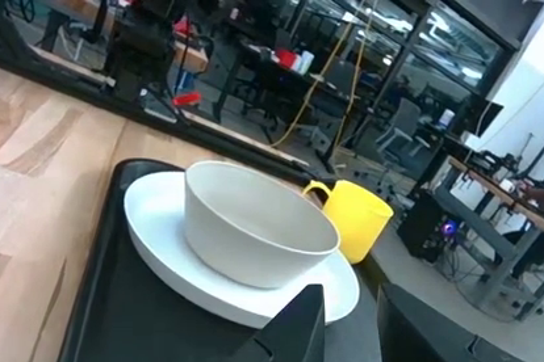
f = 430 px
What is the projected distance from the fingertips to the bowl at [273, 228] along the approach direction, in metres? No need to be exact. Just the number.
0.38

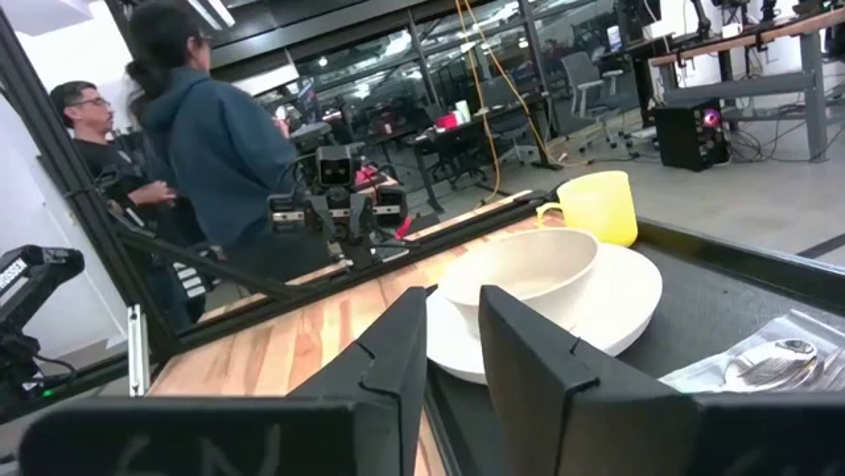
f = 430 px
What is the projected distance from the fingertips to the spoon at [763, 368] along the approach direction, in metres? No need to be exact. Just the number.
0.15

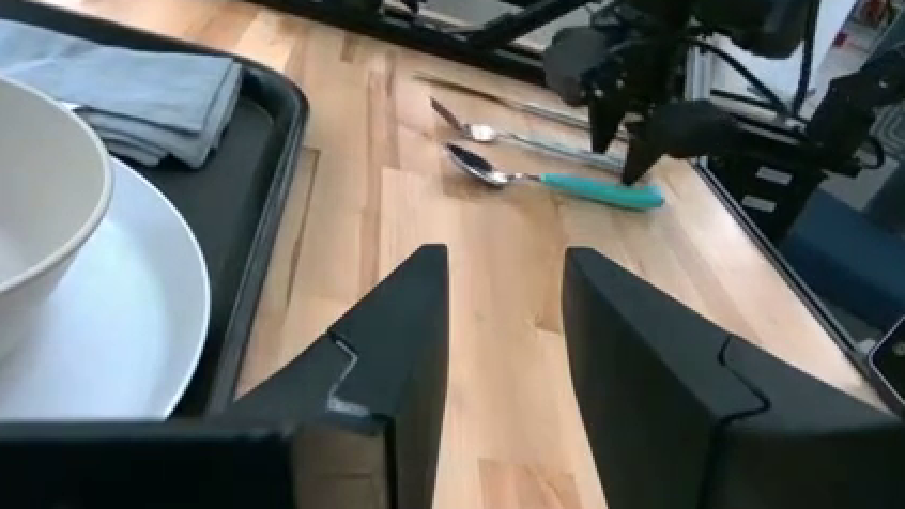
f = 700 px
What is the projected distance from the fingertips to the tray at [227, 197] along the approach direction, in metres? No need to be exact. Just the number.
0.26

